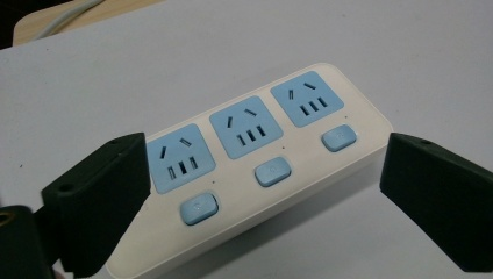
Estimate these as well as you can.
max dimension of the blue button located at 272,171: 0.7 inches.
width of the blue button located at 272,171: 0.5 inches.
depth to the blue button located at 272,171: 5.1 inches.
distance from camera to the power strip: 5.4 inches.
